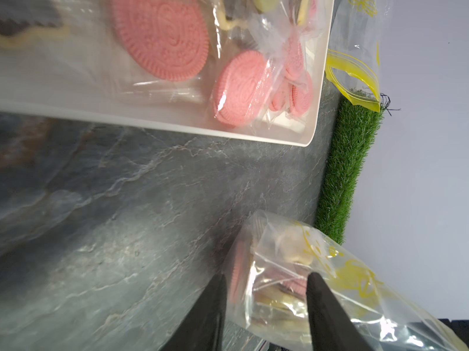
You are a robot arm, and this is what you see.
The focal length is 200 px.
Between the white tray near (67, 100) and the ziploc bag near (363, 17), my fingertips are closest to the white tray.
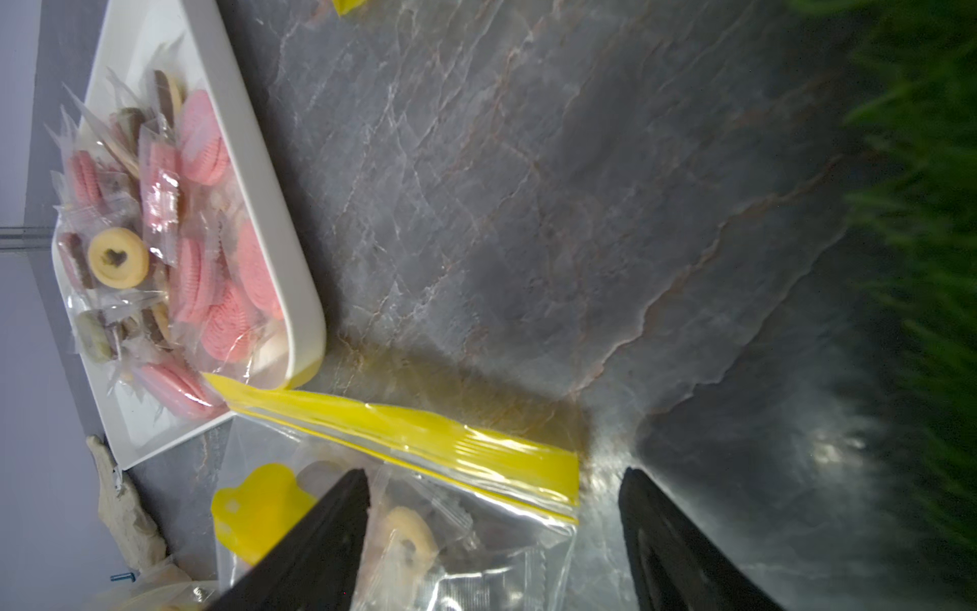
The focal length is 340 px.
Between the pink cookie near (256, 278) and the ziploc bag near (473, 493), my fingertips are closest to the ziploc bag.
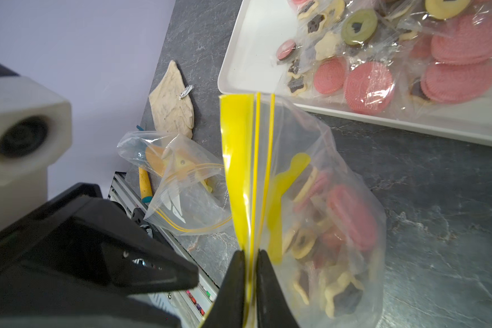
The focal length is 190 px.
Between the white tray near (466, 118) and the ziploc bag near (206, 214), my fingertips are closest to the white tray.
